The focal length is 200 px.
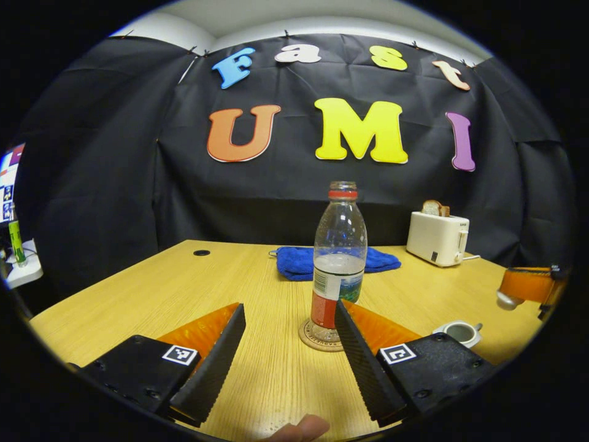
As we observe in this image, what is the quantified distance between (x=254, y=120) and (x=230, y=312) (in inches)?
28.92

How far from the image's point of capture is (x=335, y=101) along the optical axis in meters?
0.599

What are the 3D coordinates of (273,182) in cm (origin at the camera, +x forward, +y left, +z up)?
(63.8, 6.9, 14.9)

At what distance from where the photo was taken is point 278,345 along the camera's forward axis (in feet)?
0.632

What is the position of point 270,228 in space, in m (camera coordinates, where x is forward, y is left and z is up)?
(0.665, 0.083, -0.030)

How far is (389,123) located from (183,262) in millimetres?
849

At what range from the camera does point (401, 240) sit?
25.99 inches

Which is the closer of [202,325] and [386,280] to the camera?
[202,325]

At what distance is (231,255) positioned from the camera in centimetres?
53.3

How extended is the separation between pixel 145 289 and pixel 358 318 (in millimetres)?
376

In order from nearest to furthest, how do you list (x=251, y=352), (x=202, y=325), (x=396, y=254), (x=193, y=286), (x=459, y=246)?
1. (x=202, y=325)
2. (x=251, y=352)
3. (x=193, y=286)
4. (x=459, y=246)
5. (x=396, y=254)

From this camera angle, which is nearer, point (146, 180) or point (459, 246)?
point (459, 246)

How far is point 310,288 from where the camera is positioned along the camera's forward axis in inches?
14.01

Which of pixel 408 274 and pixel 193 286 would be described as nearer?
pixel 193 286

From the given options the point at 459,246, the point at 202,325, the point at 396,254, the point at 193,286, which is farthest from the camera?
the point at 396,254

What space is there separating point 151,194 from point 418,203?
3.322 feet

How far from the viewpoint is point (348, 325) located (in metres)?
0.107

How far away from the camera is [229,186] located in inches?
25.21

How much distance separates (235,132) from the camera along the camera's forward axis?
2.095 ft

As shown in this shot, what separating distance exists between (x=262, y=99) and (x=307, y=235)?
0.639 meters

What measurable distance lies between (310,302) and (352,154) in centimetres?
54.9

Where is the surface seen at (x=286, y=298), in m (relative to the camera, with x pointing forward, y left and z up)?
(0.315, 0.014, -0.153)

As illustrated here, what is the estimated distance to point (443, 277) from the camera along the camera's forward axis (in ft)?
1.180
